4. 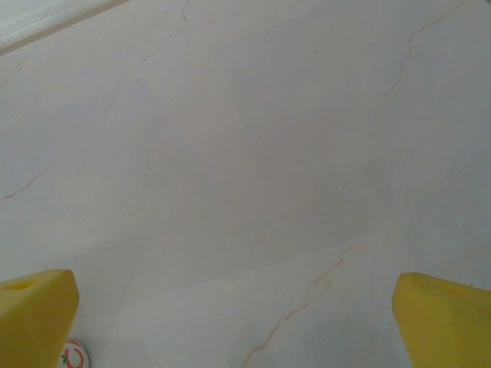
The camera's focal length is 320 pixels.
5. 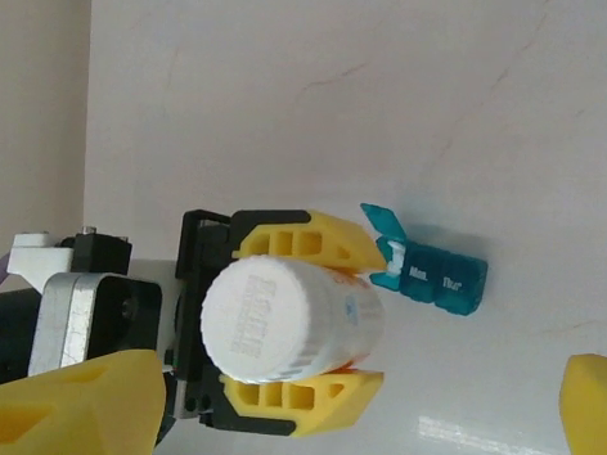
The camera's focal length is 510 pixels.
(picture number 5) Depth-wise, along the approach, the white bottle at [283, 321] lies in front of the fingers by 5.4 cm.
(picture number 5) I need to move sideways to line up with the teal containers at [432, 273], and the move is 5.2 cm to the right.
